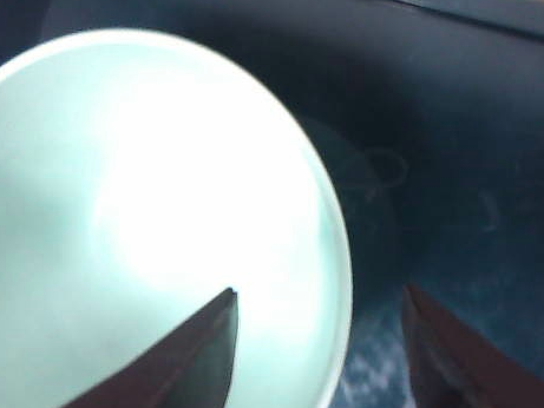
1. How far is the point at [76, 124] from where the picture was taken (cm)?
16.5 centimeters
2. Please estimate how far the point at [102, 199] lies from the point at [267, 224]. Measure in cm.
5.8 centimeters
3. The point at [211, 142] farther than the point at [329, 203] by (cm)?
5.7 centimeters
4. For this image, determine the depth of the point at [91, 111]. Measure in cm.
16.3 centimeters
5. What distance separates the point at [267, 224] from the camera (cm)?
17.3 centimeters
